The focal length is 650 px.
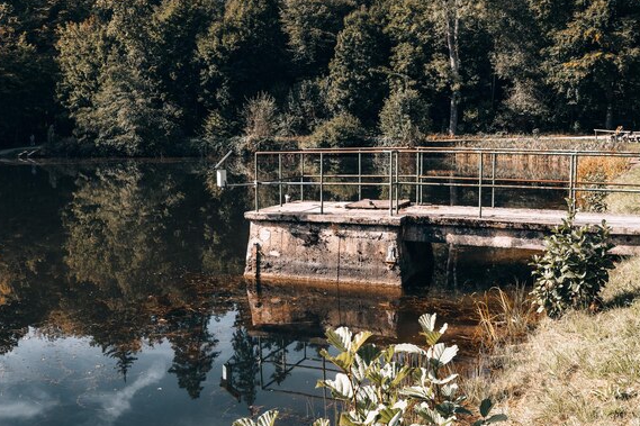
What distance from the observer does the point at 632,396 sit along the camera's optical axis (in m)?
5.68

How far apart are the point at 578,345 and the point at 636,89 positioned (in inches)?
1679

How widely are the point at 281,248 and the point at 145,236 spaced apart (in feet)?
24.6

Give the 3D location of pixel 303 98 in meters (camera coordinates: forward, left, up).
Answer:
(54.08, 1.40, 9.52)

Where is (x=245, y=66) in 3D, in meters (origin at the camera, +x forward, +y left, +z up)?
(57.61, 6.56, 12.93)

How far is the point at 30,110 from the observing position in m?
61.2

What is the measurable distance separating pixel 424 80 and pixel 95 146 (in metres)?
28.1

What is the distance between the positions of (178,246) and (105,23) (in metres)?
55.0

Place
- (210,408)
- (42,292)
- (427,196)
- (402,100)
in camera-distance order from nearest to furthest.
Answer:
(210,408) → (42,292) → (427,196) → (402,100)

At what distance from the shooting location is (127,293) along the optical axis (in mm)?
14144

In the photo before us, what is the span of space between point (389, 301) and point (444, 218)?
83.6 inches

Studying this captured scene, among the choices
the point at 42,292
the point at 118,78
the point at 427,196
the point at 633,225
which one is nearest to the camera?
the point at 633,225

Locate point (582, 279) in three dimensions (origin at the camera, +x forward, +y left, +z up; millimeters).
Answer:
(9044, -3628, -918)

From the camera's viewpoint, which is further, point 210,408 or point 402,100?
point 402,100

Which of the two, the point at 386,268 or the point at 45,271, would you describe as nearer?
the point at 386,268

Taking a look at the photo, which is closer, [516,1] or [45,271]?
[45,271]

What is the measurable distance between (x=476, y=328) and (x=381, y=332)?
62.6 inches

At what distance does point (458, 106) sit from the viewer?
51.7 m

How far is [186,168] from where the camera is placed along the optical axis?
146 ft

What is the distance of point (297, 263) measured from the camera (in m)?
14.4

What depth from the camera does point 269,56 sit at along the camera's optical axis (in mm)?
59134

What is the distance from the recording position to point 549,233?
12453 millimetres

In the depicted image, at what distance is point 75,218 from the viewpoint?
79.2 feet
